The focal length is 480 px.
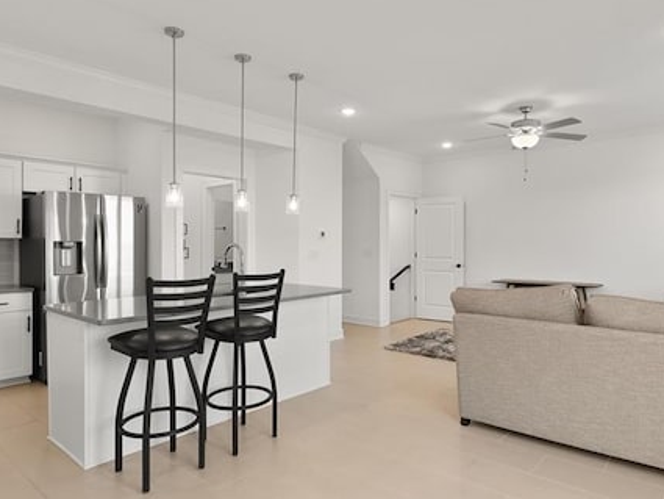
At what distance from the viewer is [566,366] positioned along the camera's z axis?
9.74 feet

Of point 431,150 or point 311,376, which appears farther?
point 431,150

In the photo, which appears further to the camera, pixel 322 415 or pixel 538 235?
pixel 538 235

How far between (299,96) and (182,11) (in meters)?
1.80

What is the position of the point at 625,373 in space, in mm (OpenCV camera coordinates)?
(1704, 715, 2750)

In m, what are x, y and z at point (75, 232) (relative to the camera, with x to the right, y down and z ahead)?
(-2.45, -0.16, 4.70)

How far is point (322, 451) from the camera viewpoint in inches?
121

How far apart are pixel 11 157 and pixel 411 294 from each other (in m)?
5.87

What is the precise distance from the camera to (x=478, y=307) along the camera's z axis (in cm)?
341

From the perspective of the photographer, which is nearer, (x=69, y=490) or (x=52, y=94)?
(x=69, y=490)

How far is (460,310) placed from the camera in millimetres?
3536

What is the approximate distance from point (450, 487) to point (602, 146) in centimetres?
557

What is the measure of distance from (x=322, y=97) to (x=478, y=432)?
3290mm

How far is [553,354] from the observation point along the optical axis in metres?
3.02

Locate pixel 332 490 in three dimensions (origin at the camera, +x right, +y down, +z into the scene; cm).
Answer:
(0, 129, 260)

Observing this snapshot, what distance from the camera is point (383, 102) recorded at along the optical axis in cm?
491

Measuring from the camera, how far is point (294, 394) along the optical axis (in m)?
4.15

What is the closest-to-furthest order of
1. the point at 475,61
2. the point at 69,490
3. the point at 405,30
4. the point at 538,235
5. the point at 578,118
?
the point at 69,490 → the point at 405,30 → the point at 475,61 → the point at 578,118 → the point at 538,235

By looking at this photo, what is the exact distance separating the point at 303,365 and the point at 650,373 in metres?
2.60

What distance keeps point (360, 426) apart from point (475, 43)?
2.87 metres

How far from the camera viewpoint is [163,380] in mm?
3318

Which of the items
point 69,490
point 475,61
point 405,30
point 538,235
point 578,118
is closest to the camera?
point 69,490

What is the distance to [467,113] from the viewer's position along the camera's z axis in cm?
534
